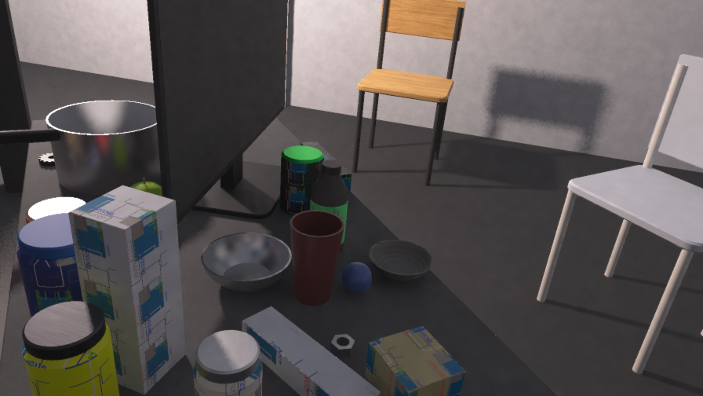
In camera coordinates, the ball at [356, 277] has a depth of seventy-four centimetres.
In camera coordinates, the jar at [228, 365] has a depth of forty-seven centimetres.
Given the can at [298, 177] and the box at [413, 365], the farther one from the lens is the can.
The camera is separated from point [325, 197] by eighty centimetres.
